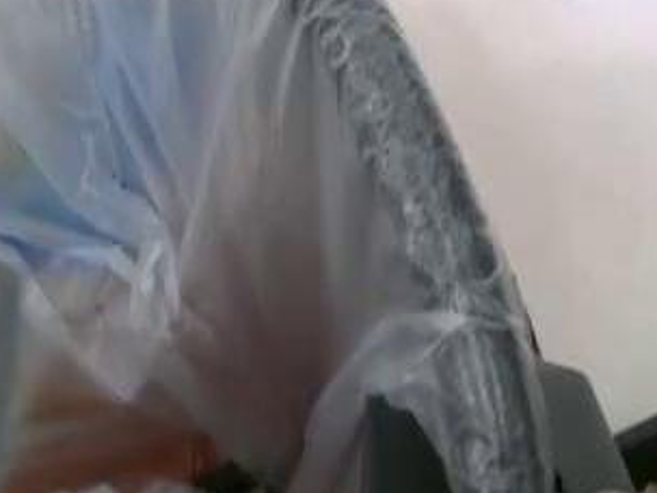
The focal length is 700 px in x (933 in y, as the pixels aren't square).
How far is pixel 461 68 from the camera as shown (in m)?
0.39

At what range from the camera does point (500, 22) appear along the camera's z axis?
15.09 inches

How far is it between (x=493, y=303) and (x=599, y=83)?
1.104 ft

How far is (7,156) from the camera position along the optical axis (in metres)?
0.17

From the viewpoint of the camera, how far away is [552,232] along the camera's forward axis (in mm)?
430

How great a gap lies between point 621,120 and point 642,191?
0.04m

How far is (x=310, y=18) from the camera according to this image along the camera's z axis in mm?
114

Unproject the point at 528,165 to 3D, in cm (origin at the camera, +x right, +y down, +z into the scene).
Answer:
(11.9, -3.5, 41.3)

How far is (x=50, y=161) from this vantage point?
0.17 m

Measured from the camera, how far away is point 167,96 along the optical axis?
0.15 meters

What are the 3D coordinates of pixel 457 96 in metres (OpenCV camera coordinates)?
(0.073, -0.062, 0.397)

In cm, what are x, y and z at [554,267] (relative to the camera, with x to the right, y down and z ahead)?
(14.4, 1.0, 43.8)

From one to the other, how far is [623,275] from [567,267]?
0.130ft

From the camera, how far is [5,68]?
162mm

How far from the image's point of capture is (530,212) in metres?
0.42
